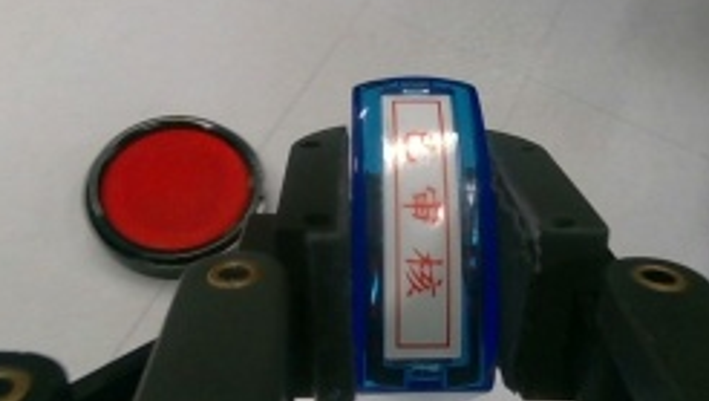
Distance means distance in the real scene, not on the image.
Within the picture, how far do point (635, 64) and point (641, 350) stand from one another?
298 mm

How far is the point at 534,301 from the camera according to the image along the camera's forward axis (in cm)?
8.7

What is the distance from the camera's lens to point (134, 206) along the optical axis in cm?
23.7

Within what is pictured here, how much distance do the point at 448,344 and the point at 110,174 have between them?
18.5cm

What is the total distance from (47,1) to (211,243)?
162mm

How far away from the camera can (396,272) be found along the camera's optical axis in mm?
98

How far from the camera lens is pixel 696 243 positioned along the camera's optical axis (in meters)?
0.270

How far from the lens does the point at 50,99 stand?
0.900 ft

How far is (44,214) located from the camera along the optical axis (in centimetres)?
24.4

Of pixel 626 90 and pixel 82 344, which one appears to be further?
pixel 626 90

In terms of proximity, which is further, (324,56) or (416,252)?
(324,56)

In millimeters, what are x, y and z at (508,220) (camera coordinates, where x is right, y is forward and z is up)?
(24, 96, -3)

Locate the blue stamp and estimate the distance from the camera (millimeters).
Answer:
(422, 243), 99 millimeters

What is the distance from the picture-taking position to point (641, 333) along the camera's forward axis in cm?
6.8

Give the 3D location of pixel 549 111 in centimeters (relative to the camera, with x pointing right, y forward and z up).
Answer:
(9.4, 30.3, 4.3)

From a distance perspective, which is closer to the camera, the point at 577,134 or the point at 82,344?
the point at 82,344

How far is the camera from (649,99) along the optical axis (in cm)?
31.5

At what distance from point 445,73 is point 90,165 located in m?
0.167
